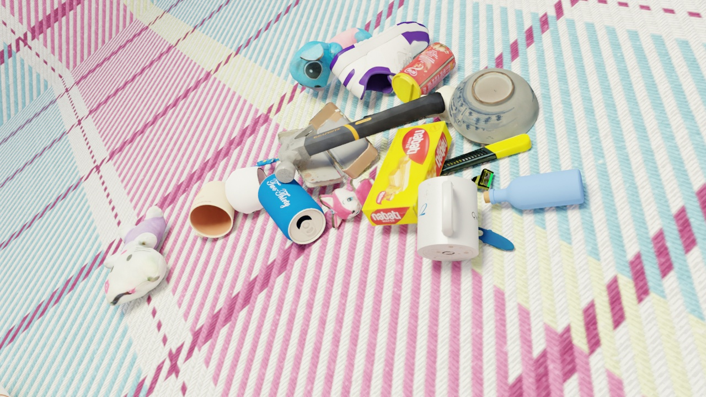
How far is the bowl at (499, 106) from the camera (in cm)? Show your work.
Edge pixels: (448, 108), (539, 108)
Actual size: about 15.0 cm
Apparent size = 539 - 448 = 91 px
Focal length: about 510 px
Depth = focal length * actual size / apparent size = 510 * 15.0 / 91 = 84.1 cm
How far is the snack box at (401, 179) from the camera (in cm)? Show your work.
Edge pixels: (432, 122), (384, 225)
Actual size: about 18.5 cm
Apparent size = sqrt((432 - 384)^2 + (225 - 122)^2) = 114 px
Depth = focal length * actual size / apparent size = 510 * 18.5 / 114 = 82.8 cm
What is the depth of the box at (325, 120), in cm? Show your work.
Edge pixels: (304, 184), (371, 143)
Actual size: about 15.5 cm
Apparent size = sqrt((371 - 304)^2 + (184 - 143)^2) = 79 px
Depth = focal length * actual size / apparent size = 510 * 15.5 / 79 = 100.1 cm
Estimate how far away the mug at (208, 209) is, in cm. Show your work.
Edge pixels: (212, 180), (212, 238)
Actual size: about 11.6 cm
Apparent size = 238 - 180 = 58 px
Depth = focal length * actual size / apparent size = 510 * 11.6 / 58 = 102.0 cm
